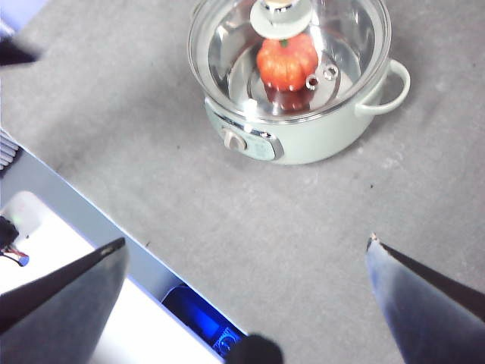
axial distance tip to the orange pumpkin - 35.3 centimeters
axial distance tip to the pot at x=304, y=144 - 29.2 centimeters
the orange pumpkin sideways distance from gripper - 5.1 centimeters to the right
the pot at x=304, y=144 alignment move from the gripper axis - 6.9 centimeters to the right; 3.8 centimeters down
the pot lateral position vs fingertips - 6.9 centimeters to the right
